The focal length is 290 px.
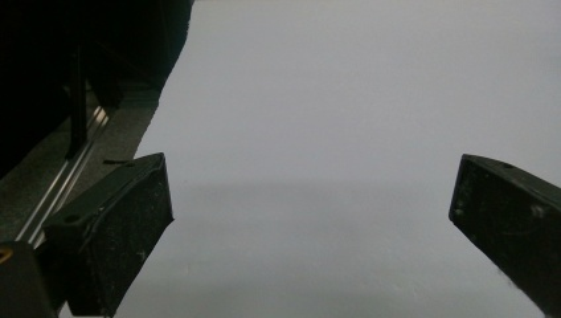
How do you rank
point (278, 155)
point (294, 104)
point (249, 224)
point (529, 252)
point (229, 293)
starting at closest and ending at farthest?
point (529, 252) < point (229, 293) < point (249, 224) < point (278, 155) < point (294, 104)

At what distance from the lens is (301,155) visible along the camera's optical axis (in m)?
0.188

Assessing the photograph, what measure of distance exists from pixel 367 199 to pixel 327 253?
0.136ft

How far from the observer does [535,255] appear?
65mm

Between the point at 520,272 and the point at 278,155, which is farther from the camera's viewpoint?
the point at 278,155

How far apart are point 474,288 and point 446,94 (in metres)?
0.157

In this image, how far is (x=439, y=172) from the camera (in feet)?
0.579

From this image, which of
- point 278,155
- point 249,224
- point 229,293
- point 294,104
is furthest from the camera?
point 294,104

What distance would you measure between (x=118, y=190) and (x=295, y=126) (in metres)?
0.150

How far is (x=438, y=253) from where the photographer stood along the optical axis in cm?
14.2

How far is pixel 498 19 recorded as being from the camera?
33.1 centimetres

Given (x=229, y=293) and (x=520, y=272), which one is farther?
(x=229, y=293)

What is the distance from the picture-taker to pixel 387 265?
0.138 meters

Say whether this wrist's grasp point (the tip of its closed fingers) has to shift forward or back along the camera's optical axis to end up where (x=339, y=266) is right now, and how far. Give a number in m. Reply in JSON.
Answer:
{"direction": "forward", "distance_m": 0.027}

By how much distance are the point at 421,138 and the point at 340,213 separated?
0.087 meters

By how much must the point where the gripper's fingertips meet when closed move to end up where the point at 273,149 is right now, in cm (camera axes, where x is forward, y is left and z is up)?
(8.2, 1.5, 0.9)

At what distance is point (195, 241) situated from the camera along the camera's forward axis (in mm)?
149

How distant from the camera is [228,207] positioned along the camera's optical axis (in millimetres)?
163

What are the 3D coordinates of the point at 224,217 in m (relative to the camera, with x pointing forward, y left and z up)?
(0.158, 0.031, -0.032)

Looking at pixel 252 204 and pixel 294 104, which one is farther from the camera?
pixel 294 104

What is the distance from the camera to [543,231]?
0.064 meters

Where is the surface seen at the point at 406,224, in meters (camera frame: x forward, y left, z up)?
(0.153, -0.067, -0.035)

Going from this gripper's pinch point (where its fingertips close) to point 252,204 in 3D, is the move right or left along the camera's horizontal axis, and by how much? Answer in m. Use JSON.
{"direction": "left", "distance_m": 0.026}

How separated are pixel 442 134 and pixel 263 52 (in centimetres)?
17.8

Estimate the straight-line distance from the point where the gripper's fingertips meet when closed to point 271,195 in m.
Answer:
0.061

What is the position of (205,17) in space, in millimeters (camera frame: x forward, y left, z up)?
(344, 90, 170)

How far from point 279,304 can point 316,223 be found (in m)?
0.045
